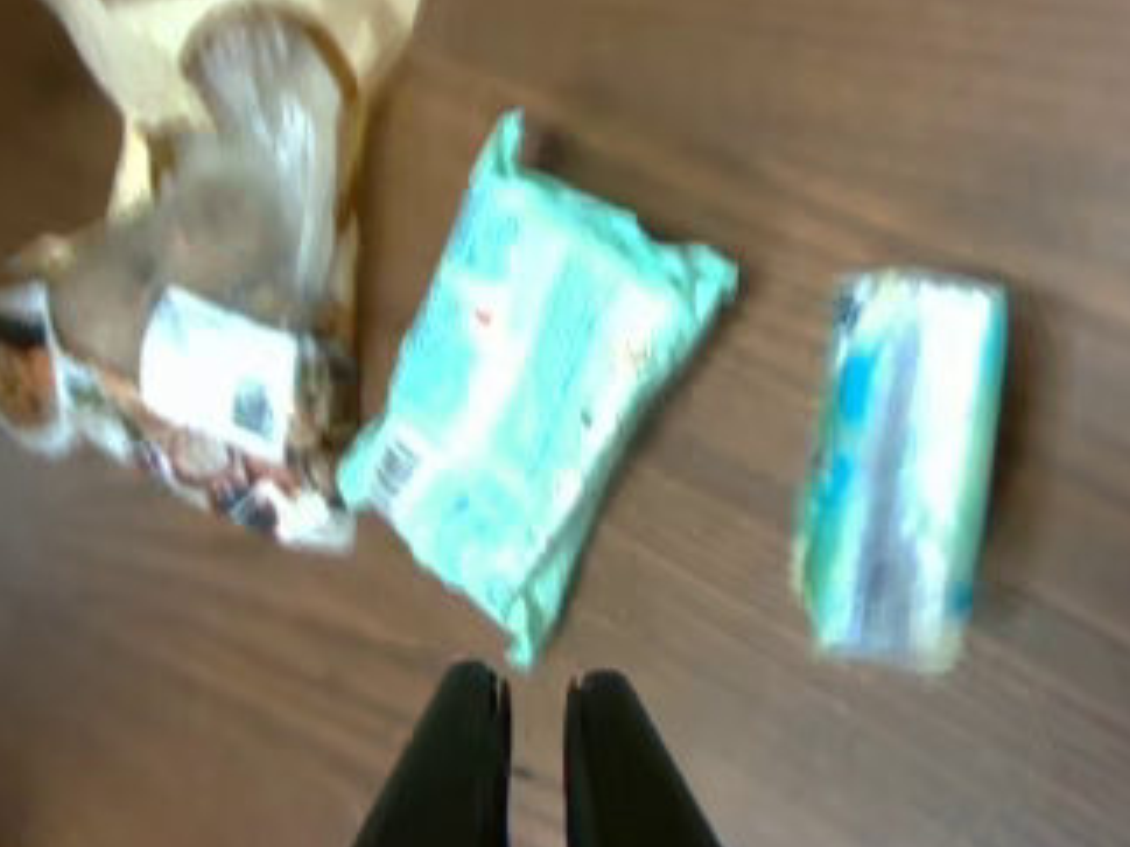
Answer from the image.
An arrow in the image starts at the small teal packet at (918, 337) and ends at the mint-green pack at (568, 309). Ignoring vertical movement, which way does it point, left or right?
Left
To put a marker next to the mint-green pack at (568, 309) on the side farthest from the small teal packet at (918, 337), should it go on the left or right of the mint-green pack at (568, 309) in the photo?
Left
